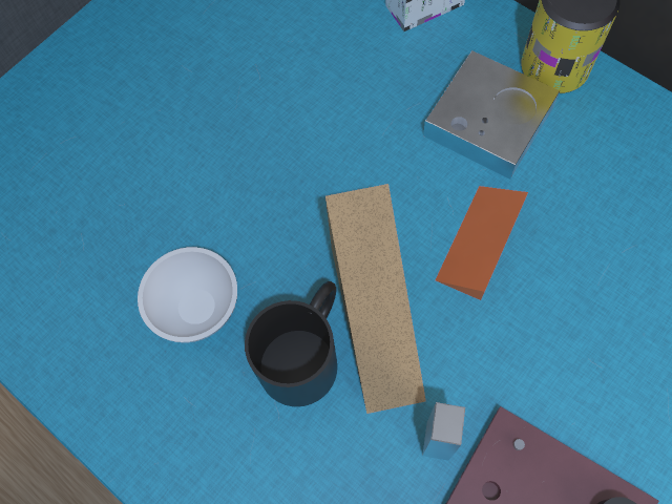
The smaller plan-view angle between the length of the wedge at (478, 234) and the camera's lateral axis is 64 deg.
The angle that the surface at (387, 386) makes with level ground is 35 deg.
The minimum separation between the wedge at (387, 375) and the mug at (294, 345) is 0.005 meters.
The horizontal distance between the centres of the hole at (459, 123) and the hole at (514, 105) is 0.061 meters.
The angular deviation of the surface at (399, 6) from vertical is 0 deg.
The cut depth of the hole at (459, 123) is 0.013 meters.
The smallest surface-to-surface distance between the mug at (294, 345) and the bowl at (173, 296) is 0.032 meters.
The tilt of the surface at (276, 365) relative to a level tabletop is 0 deg.
